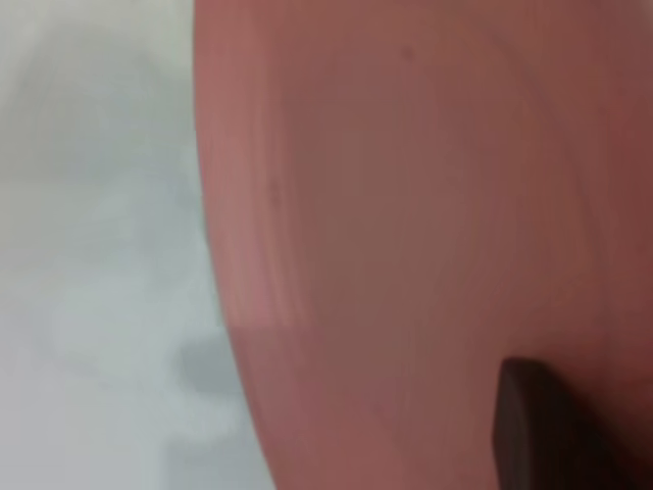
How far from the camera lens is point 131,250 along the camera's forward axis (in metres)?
0.355

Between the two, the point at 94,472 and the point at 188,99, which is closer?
the point at 94,472

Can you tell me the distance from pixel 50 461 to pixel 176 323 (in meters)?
0.095

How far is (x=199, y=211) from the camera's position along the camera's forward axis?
367mm

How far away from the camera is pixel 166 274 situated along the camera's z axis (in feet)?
1.171

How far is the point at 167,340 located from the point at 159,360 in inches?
0.47

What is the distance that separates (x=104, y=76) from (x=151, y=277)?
4.84 inches

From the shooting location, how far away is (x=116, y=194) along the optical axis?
35.8 centimetres

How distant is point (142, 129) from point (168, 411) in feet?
0.538

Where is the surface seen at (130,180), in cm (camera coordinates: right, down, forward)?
(-11.1, -4.1, 36.2)

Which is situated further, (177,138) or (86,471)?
(177,138)

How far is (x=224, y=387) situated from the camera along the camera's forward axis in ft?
1.161

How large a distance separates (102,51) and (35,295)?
0.148 meters

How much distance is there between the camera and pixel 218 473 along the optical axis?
1.135 feet

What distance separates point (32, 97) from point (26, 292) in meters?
0.112

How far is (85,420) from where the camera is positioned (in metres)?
0.335

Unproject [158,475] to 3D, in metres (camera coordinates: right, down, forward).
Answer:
(-0.088, 0.122, 0.339)

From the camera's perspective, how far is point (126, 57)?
374mm

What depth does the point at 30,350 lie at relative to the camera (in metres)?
0.334

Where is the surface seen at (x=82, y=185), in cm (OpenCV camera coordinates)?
(-13.6, -3.7, 35.5)
